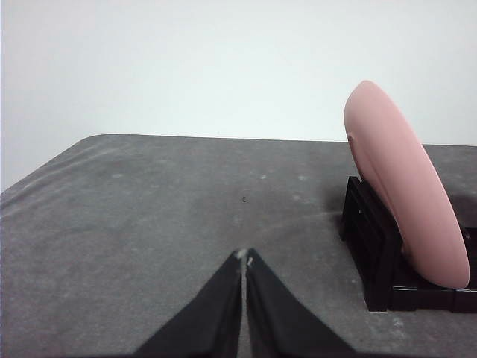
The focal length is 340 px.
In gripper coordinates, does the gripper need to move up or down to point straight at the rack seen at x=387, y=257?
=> down
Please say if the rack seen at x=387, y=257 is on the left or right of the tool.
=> right
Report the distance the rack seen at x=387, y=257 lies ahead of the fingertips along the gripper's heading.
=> 136 mm
